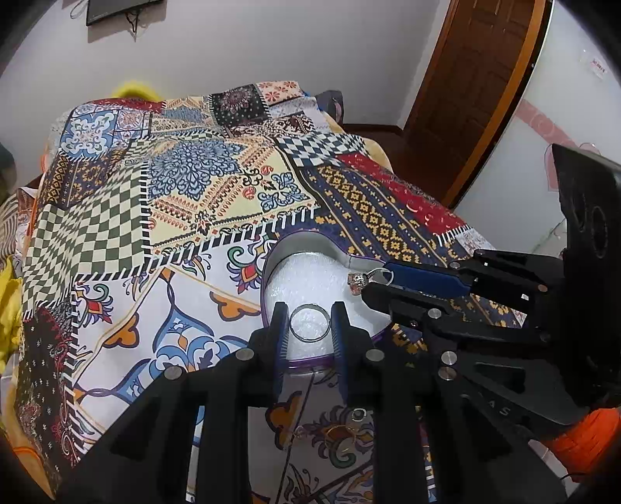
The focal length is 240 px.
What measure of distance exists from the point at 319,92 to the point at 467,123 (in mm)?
1091

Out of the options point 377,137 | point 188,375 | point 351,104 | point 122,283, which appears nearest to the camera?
point 188,375

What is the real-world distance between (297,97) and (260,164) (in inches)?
16.79

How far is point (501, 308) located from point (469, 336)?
0.172m

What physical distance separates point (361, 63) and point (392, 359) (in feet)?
5.929

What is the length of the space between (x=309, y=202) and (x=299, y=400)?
184 mm

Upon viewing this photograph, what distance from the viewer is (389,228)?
0.234 m

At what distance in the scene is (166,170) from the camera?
0.742ft

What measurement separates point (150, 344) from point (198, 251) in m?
0.090

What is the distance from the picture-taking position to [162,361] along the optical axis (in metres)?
0.130

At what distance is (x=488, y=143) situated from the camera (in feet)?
2.558

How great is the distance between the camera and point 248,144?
28.2 cm

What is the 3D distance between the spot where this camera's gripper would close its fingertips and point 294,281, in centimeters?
3.8

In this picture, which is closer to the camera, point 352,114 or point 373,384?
point 373,384

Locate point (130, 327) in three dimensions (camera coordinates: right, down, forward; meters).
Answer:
(-0.136, 0.058, 0.134)

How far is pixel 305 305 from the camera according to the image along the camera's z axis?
15.0cm

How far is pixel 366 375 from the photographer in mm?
72

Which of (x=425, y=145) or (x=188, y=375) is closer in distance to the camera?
(x=188, y=375)

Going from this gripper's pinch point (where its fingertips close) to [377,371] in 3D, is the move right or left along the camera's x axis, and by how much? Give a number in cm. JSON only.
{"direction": "right", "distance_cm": 2.2}

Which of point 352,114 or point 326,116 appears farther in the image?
point 352,114

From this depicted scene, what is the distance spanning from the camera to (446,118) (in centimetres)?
143.4

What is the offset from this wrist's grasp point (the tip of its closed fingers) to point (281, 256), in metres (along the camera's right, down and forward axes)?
(-0.022, -0.030, 0.045)

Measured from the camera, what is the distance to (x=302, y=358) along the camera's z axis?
122mm

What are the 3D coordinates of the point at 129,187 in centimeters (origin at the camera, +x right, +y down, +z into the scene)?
(-20.7, -7.1, 20.6)

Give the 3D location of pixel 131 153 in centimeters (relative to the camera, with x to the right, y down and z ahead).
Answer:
(-31.1, -16.7, 29.9)

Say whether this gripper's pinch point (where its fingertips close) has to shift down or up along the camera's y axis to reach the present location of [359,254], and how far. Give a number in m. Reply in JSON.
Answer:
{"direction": "up", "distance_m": 0.031}

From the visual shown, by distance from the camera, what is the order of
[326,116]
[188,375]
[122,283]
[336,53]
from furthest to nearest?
[336,53] → [326,116] → [122,283] → [188,375]
